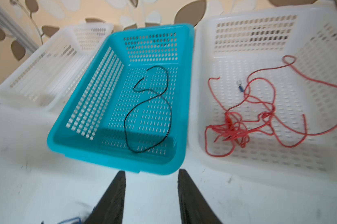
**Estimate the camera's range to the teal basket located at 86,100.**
34.3cm

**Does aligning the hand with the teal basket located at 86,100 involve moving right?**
no

